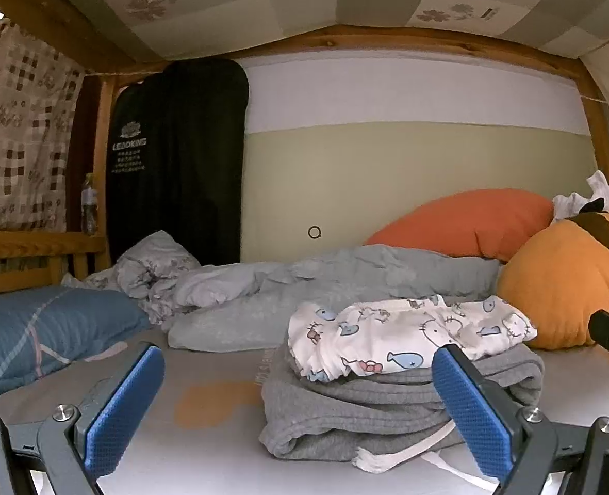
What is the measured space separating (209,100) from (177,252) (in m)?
0.48

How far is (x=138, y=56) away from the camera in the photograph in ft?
2.73

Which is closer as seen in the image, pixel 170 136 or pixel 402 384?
pixel 402 384

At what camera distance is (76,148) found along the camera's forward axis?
82.4 cm

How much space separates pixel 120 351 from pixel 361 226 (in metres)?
0.72

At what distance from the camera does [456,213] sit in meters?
0.78

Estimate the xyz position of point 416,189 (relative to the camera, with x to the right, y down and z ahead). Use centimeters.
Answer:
(34.6, -18.0, 92.5)

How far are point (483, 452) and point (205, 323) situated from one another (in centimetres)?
52.7

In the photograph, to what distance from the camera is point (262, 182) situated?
3.127ft

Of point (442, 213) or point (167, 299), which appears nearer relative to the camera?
point (167, 299)

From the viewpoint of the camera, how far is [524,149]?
0.90 metres

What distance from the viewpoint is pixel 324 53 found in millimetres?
924

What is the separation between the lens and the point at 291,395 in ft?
0.85

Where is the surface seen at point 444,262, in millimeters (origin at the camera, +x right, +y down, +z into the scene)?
(324, 35, 681)

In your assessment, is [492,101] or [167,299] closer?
[167,299]

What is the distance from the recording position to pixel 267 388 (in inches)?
11.03

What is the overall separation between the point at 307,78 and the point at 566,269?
0.91 m
